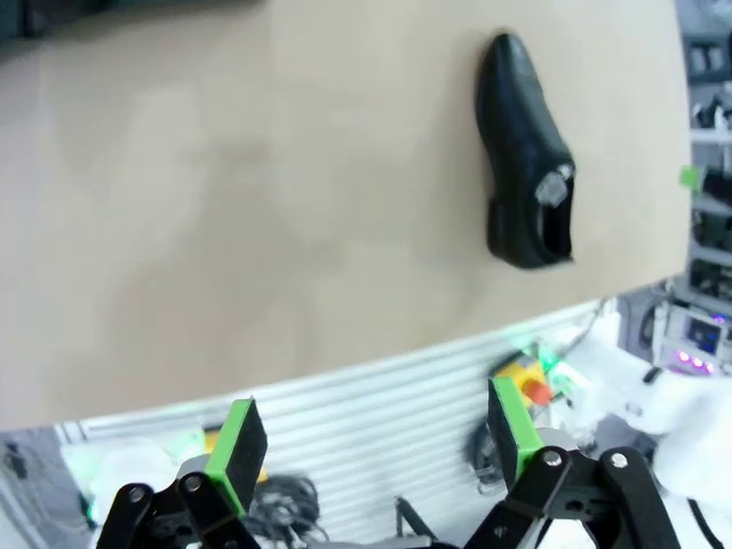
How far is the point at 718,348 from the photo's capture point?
1.90m

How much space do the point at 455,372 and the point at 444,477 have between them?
237 mm

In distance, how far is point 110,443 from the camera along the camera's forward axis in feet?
1.61

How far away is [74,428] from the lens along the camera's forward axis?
0.48 metres

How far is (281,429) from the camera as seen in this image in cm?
59.3

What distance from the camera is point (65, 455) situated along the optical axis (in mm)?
467

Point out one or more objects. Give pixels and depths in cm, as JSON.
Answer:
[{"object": "table", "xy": [230, 229], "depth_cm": 37.2}]

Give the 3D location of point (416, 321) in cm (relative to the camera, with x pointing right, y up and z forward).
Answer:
(5.4, -4.6, 46.6)

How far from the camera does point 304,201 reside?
1.281 ft

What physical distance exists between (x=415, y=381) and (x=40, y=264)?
0.55m

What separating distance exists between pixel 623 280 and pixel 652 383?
0.19 metres

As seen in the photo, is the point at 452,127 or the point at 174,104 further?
the point at 452,127

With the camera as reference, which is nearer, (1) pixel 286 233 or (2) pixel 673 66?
(1) pixel 286 233

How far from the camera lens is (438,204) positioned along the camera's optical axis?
43.9 cm

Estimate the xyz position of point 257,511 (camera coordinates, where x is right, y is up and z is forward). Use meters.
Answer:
(-0.180, -0.374, 0.588)

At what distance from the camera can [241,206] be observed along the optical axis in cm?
37.1

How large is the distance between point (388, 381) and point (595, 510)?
0.56 meters

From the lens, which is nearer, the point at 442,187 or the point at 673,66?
the point at 442,187
